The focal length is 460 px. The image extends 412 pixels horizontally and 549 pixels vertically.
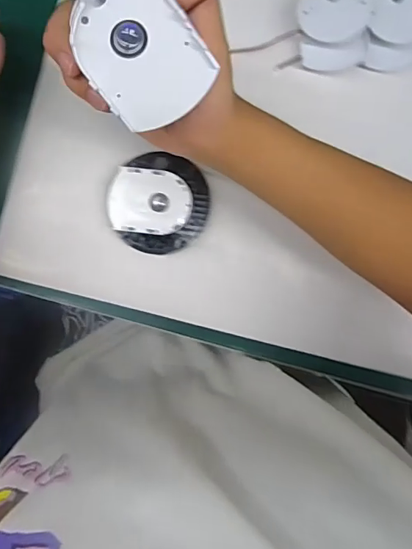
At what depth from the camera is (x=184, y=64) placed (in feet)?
0.750

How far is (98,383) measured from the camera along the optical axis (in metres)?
0.435

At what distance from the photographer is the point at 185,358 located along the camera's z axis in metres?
0.497

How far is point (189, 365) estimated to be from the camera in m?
0.485

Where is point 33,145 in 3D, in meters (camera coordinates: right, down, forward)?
(-0.174, -0.131, 0.421)

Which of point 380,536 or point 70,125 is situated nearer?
point 380,536

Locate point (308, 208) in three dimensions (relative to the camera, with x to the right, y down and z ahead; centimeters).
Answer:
(6.9, -5.1, 33.4)

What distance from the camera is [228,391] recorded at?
0.437 meters

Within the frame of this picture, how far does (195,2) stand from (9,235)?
307mm

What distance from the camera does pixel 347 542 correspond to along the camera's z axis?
25.7cm

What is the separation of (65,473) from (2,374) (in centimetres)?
58.8

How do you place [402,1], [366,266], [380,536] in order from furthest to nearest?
[402,1]
[366,266]
[380,536]

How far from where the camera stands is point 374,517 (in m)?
0.272

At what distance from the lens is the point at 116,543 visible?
0.255 metres

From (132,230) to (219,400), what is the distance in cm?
16.2

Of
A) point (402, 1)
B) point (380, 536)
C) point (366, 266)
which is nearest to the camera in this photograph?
point (380, 536)

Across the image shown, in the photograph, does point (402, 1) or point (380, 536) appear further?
point (402, 1)

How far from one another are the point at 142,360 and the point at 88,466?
0.178 metres

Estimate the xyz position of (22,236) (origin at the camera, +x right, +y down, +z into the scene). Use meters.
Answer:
(-0.186, -0.041, 0.440)

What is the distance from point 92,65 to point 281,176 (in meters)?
0.152

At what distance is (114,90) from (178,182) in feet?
0.659

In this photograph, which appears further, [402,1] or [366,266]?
[402,1]

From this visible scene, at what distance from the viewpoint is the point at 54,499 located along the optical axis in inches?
11.20
